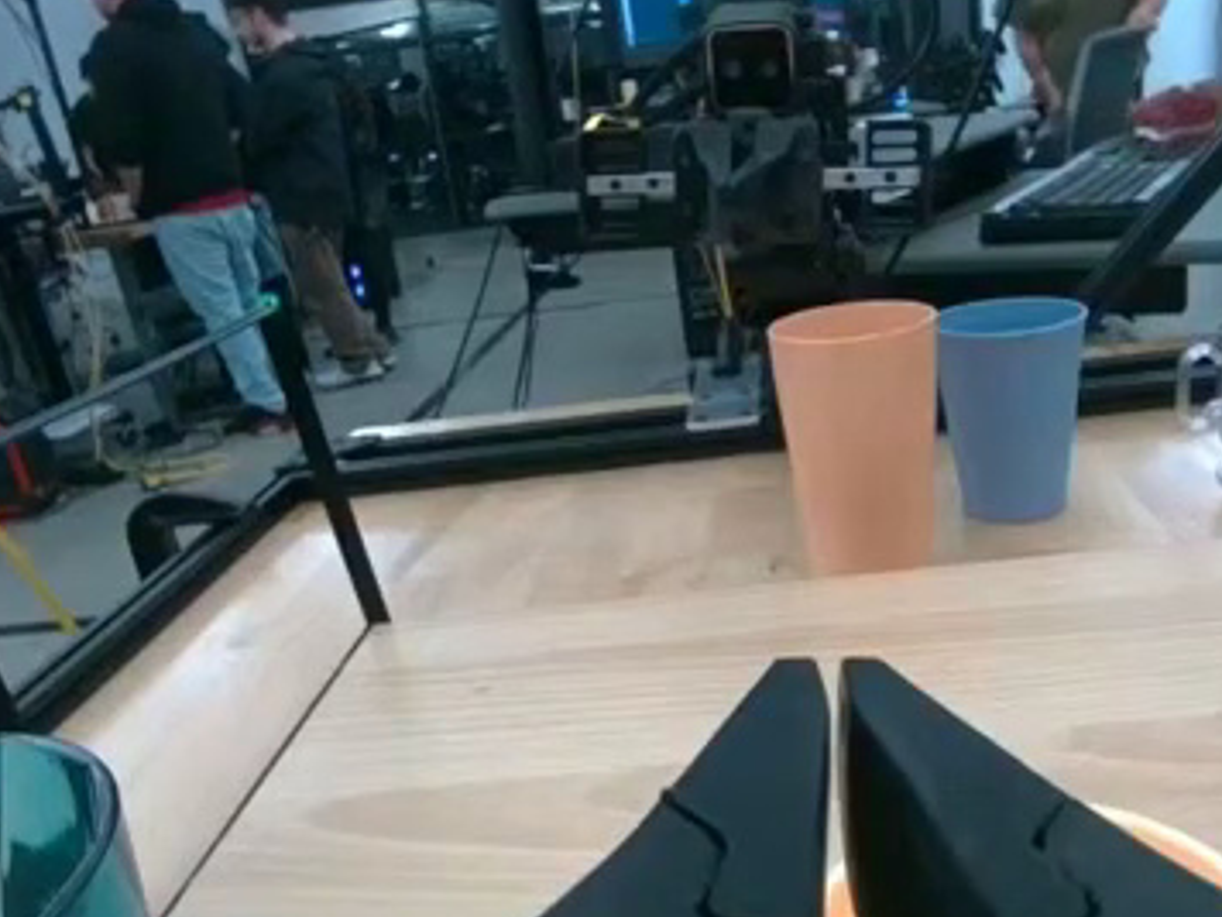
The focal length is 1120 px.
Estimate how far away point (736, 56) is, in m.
0.563
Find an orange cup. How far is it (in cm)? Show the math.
Pixel: (852, 352)
Edge pixels: (787, 437), (935, 437)
Size in the image = 935 − 787 = 148 px
True size ≈ 6.8 cm
Depth = focal length × true size / size in the image = 1120 × 6.8 / 148 = 51.5 cm
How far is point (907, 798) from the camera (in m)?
0.078
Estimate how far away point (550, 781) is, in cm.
33.8
